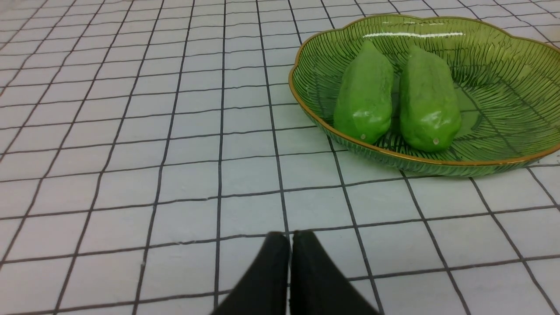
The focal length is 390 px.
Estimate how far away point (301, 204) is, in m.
0.292
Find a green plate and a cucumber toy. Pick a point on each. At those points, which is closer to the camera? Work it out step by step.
Green plate: pixel (504, 66), depth ~ 39.4 cm
Cucumber toy: pixel (364, 106), depth ~ 30.9 cm
Compare the depths: 30.9 < 39.4
Closer to the camera: cucumber toy
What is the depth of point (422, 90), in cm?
31.3
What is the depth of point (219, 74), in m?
0.438
